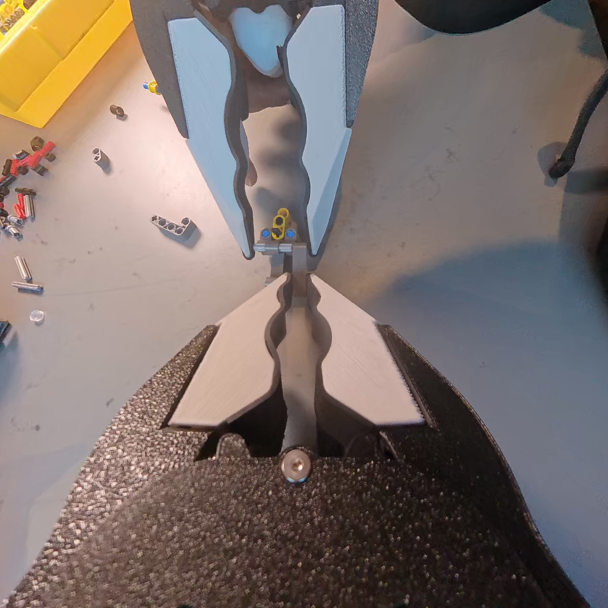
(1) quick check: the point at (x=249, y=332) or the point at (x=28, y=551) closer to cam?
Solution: point at (x=249, y=332)
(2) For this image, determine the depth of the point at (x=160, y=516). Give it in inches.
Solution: 1.8
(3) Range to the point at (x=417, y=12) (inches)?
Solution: 8.1
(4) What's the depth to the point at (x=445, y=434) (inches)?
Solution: 2.4
